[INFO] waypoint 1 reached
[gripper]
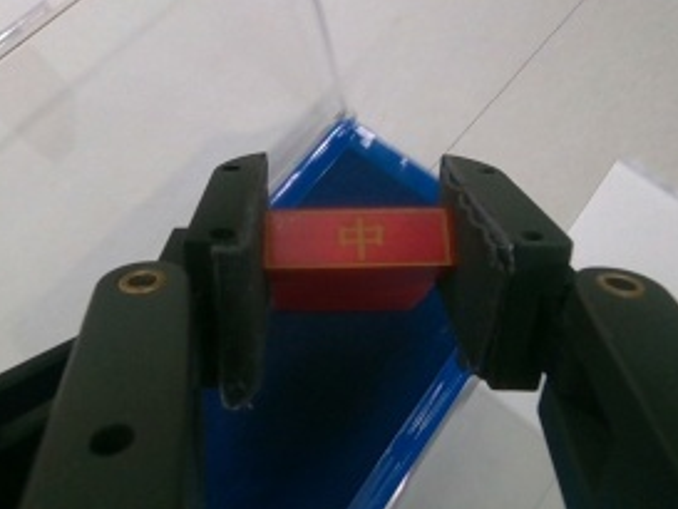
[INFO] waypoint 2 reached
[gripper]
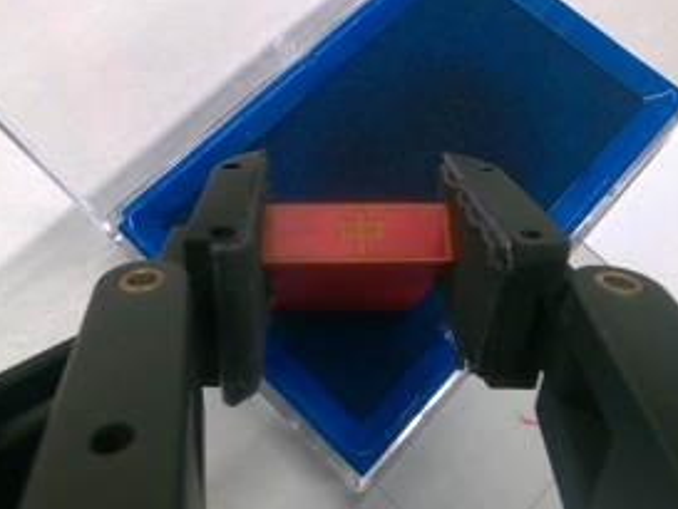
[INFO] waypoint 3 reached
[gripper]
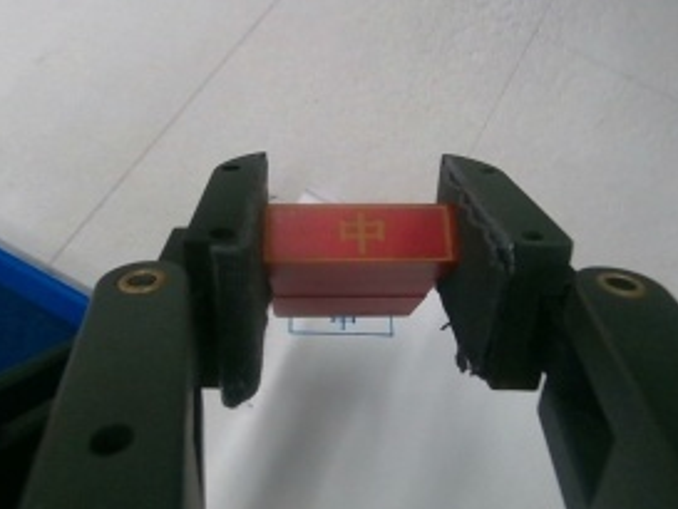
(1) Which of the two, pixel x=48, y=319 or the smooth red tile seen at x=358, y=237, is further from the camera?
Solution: pixel x=48, y=319
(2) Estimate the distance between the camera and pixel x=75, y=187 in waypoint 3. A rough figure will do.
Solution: 164 mm
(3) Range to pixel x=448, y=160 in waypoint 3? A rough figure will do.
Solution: 111 mm
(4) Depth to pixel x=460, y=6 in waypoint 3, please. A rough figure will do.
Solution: 215 mm
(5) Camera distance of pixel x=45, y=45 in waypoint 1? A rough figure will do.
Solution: 207 mm
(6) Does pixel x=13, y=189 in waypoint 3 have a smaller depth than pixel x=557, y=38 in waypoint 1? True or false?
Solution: true
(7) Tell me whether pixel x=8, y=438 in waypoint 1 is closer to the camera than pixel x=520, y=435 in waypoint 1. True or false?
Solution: true
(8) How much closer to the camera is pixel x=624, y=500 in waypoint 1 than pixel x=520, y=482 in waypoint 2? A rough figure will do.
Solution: 72 mm
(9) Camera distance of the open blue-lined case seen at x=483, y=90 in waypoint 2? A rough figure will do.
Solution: 147 mm
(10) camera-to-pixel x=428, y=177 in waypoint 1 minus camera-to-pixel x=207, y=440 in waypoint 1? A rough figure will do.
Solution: 36 mm
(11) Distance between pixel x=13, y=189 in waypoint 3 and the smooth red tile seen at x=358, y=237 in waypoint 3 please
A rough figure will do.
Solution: 121 mm
